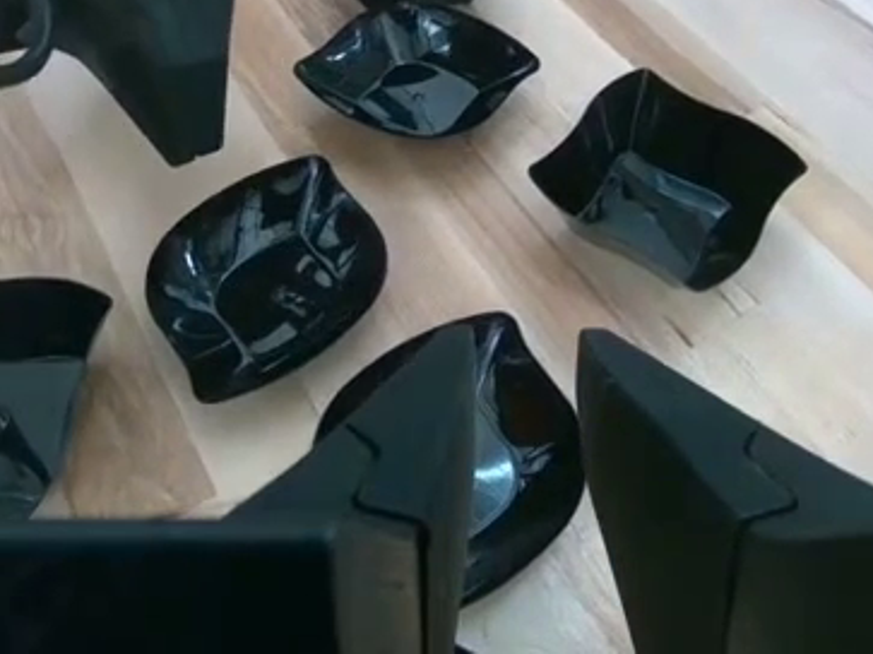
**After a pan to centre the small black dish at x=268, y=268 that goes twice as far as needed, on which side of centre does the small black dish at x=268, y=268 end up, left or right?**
Right.

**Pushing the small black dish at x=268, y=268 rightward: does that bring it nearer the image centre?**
Yes.

